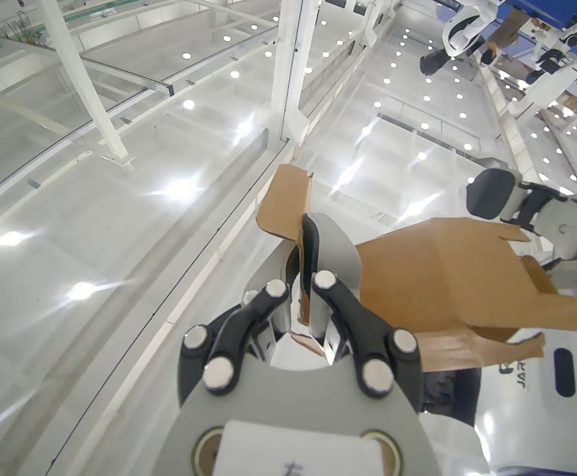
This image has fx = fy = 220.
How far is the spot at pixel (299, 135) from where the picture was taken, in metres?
5.103 m
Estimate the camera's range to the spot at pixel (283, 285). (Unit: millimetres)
86 mm
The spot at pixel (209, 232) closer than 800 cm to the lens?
yes
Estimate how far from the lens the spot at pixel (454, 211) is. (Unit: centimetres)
462.1 cm
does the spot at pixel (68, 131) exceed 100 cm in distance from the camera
yes
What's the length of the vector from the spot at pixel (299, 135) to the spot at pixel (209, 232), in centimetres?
302.3 cm
